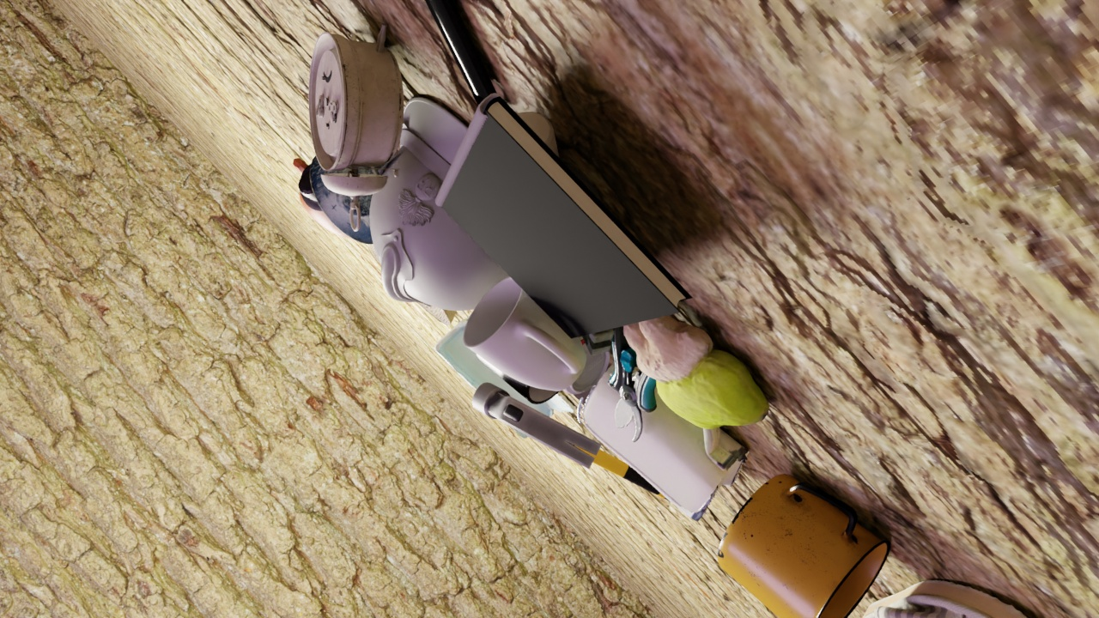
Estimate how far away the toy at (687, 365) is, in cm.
57.5
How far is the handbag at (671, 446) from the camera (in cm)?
70.5
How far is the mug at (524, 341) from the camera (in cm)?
64.0
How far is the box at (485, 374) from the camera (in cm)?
113.4
